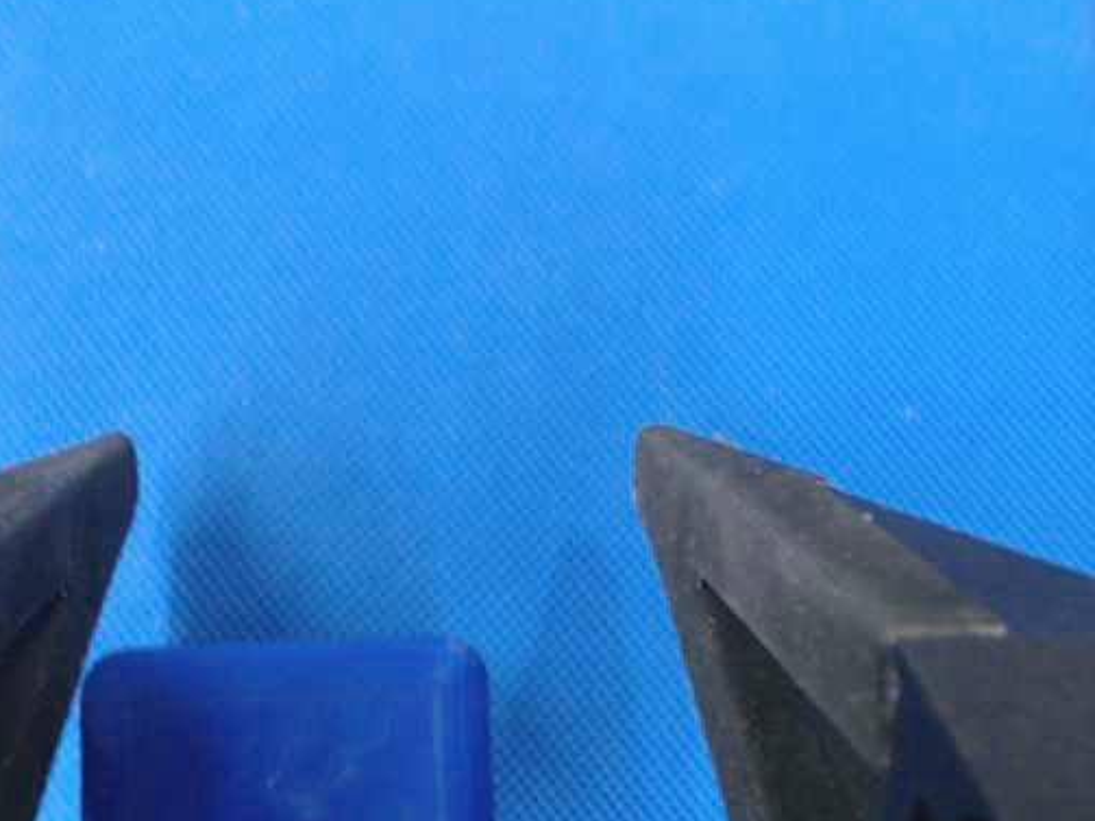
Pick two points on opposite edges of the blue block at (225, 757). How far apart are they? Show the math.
Physical size ≈ 3.8 cm
Edge pixels: (82, 760), (487, 754)
Size in pixels = √((487 - 82)² + (760 - 754)²) = 405 px
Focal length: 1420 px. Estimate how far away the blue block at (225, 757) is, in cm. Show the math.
Depth = focal length · physical size / size in pixels = 1420 · 3.8 / 405 = 13.3 cm
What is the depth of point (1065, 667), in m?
0.09
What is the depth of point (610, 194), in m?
0.19
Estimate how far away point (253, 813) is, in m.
0.13
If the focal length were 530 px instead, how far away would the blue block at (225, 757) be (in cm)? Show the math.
Depth = focal length · physical size / size in pixels = 530 · 3.8 / 405 = 5.0 cm
